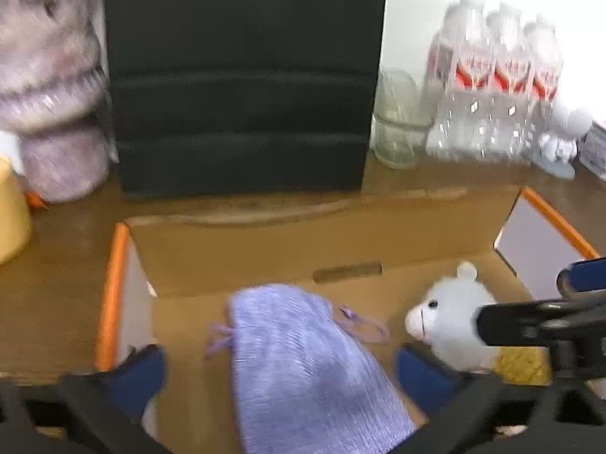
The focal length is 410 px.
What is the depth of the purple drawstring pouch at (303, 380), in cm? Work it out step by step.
Physical size ~ 9.0 cm
Edge pixels: (232, 388), (385, 373)
Apparent size = sqrt((385 - 232)**2 + (388 - 373)**2) = 154 px
Distance from the camera = focal length * physical size / apparent size = 410 * 9.0 / 154 = 24.0 cm
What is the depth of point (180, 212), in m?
0.394
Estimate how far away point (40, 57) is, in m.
0.293
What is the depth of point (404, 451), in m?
0.064
